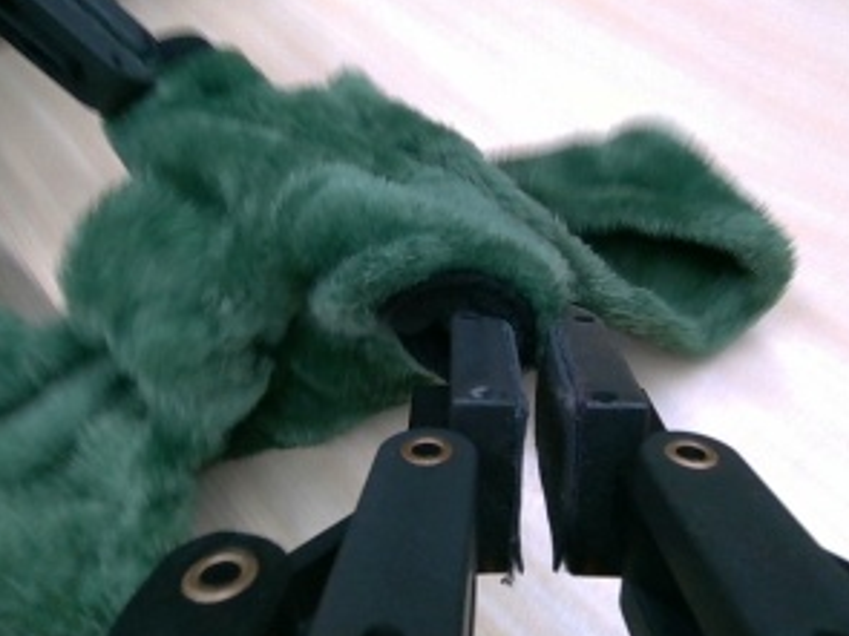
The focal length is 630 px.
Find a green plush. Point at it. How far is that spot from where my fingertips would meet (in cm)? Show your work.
Where the fingertips would meet: at (509, 341), depth ≈ 11.2 cm
Green plush: at (306, 200), depth ≈ 12.9 cm
Ahead = object depth − fingertip depth = 12.9 − 11.2 = 1.7 cm
Right of the fingertips ≈ -4.0 cm
Down from the fingertips ≈ -2.8 cm
Total distance = √(ahead² + right² + down²) = √(1.7² + (-4.0)² + (-2.8)²) = 5.2 cm
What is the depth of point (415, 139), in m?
0.164
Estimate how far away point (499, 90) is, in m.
0.260
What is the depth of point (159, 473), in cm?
14.0
